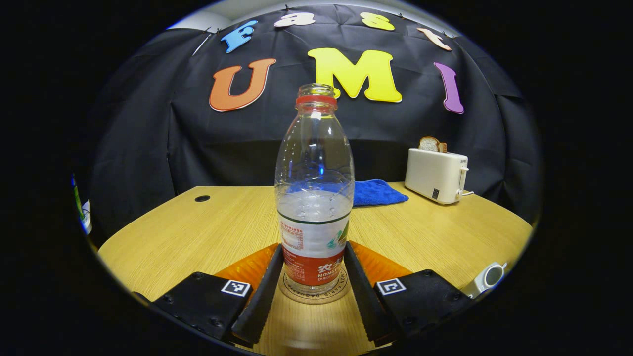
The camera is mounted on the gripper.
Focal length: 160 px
Input: Which lies at a shorter distance from the camera: the coaster or the bottle near (315, 161)?
Options: the bottle | the coaster
Output: the bottle
Input: Quick one: is the bottle near (315, 161) under 30 millimeters wide?
Options: Yes | No
Output: No
